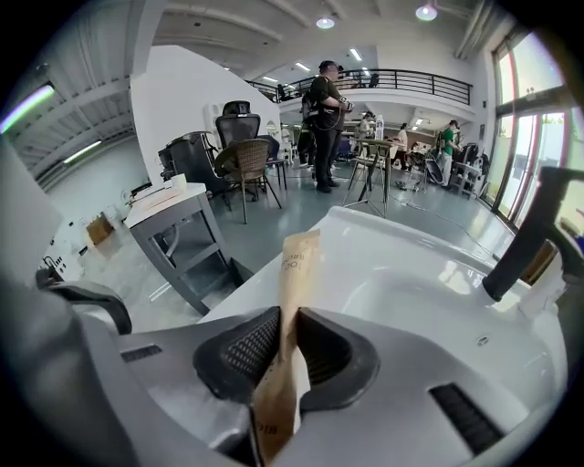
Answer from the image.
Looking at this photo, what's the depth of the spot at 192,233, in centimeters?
90.0 centimeters

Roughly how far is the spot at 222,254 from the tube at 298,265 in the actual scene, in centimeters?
83.5 centimeters

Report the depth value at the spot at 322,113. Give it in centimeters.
121.6 centimeters

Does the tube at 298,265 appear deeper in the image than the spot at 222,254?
no

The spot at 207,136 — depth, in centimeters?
163.6 centimeters

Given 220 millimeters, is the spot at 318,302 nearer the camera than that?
yes

